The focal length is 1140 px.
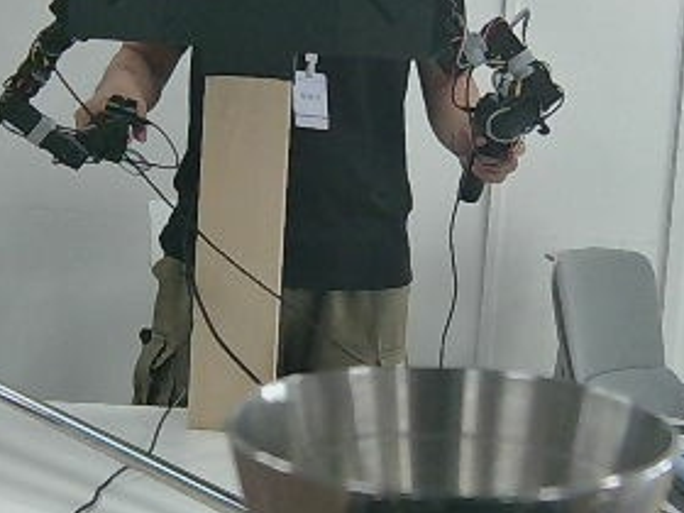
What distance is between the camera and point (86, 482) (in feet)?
3.542

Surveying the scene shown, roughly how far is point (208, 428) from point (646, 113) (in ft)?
5.356

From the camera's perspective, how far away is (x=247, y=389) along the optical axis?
4.133 ft

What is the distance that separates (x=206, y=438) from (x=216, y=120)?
345 millimetres

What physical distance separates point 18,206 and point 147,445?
140.9 cm

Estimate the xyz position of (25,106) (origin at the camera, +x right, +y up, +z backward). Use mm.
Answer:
(-406, 193, -1453)

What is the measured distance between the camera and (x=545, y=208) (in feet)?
8.478

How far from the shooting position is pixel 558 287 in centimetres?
210.9

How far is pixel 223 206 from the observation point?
1249 millimetres

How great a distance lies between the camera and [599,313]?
219.9 centimetres

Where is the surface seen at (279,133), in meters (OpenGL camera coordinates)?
(-0.069, 0.136, -1.246)

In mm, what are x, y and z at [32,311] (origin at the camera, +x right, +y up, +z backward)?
(-682, -121, -2514)

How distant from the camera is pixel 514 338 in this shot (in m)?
2.615

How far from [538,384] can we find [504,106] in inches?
42.12

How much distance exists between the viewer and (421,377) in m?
0.278

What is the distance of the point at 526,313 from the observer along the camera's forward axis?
2.611m

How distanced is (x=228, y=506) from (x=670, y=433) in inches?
29.28
